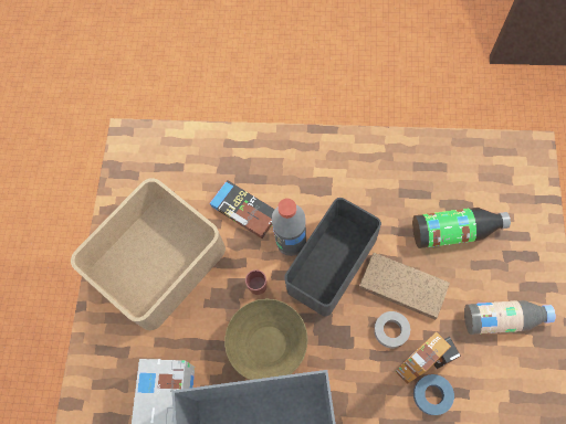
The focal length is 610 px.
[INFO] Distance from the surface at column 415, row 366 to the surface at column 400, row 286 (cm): 21.1
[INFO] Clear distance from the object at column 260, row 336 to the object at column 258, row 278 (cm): 2.3
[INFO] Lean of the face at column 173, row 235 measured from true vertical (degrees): 90
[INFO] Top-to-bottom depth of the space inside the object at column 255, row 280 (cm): 3.8
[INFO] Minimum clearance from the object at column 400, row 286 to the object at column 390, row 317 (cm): 1.8
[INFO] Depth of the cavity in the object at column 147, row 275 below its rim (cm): 8.2
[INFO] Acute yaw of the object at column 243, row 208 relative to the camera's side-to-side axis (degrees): 34
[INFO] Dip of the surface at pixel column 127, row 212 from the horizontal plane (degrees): 90
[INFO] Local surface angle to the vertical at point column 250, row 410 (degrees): 90
